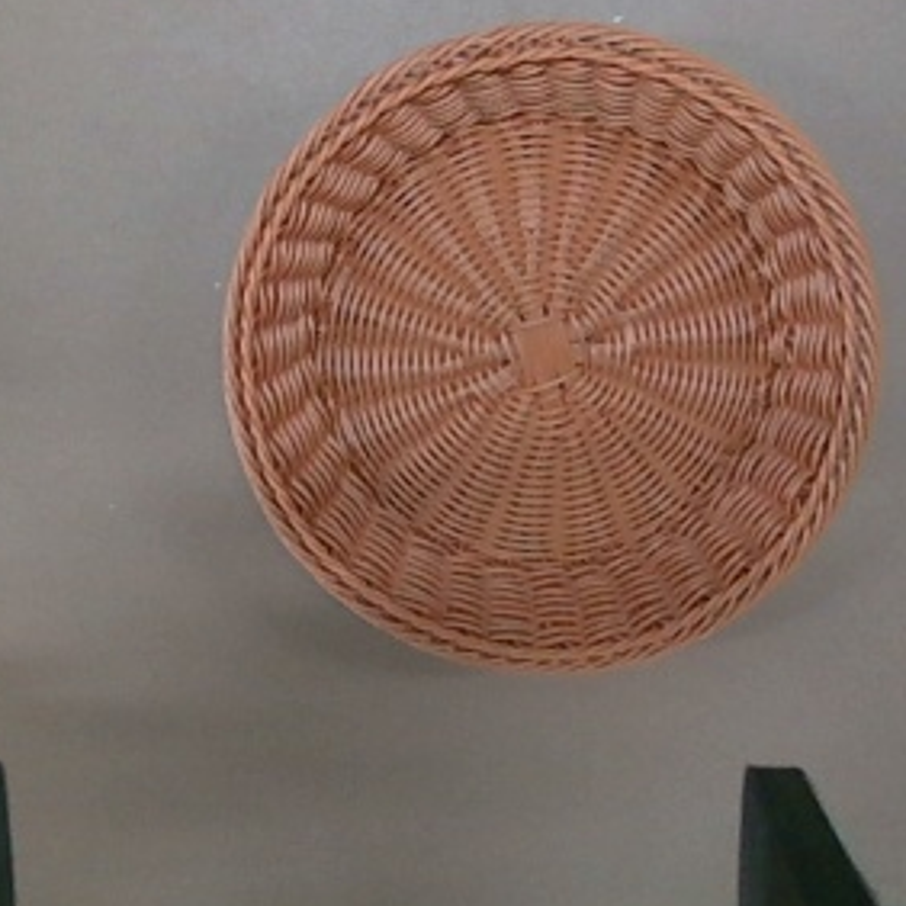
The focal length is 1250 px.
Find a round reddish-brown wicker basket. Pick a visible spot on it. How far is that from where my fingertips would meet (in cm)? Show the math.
Where the fingertips would meet: at (385, 785), depth ≈ 16.3 cm
Round reddish-brown wicker basket: at (550, 306), depth ≈ 59.4 cm
Forward = object depth - fingertip depth = 59.4 - 16.3 = 43.1 cm
Right of the fingertips ≈ 4.7 cm
Down from the fingertips ≈ -9.0 cm
Total distance = sqrt(forward^2 + right^2 + down^2) = sqrt(43.1^2 + 4.7^2 + (-9.0)^2) = 44.3 cm
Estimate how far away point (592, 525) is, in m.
0.61
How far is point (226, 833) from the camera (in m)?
0.65
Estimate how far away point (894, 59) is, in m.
0.58
